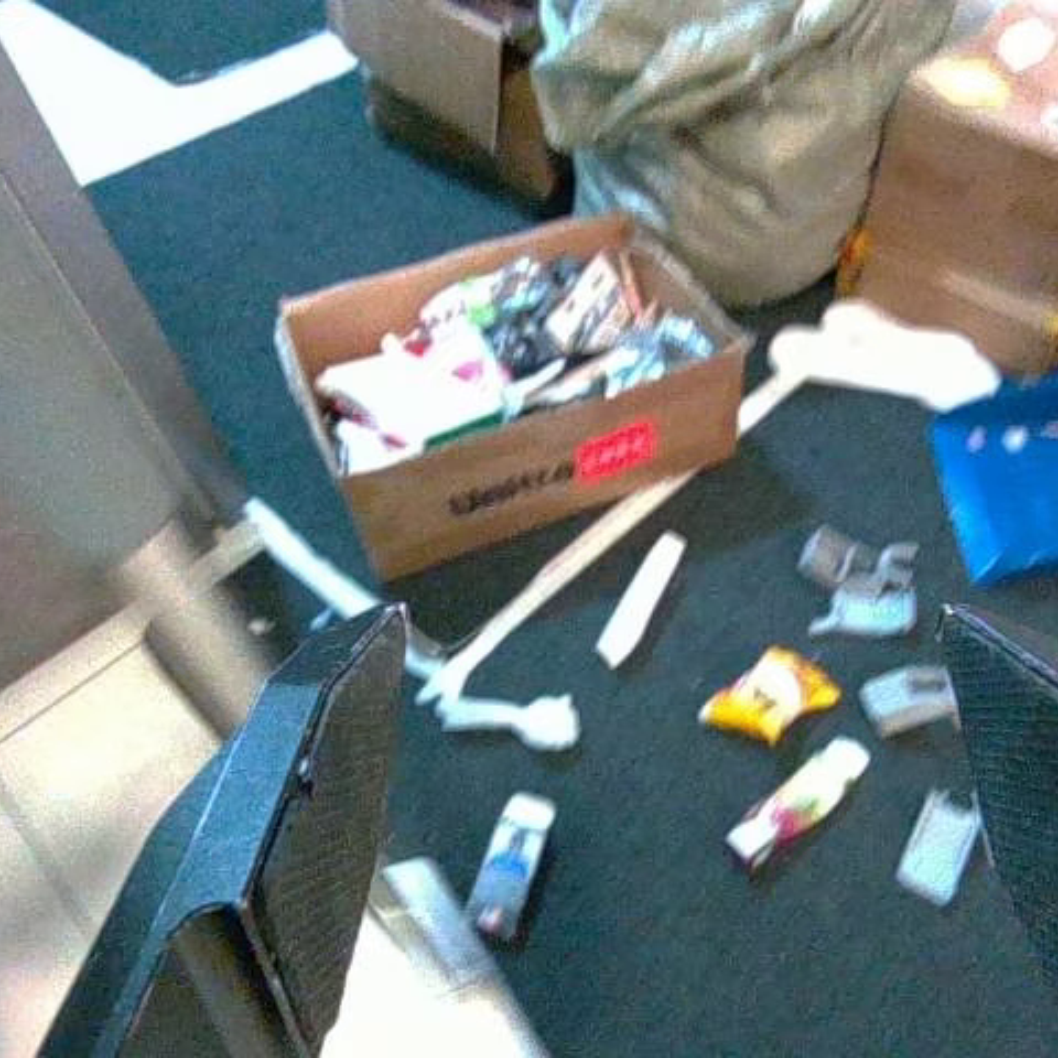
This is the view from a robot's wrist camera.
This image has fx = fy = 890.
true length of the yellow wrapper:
4.1 in
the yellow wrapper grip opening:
2.6 in
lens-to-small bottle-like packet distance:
32.5 in
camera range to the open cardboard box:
38.0 in
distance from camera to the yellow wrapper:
34.2 in
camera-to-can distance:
31.7 in
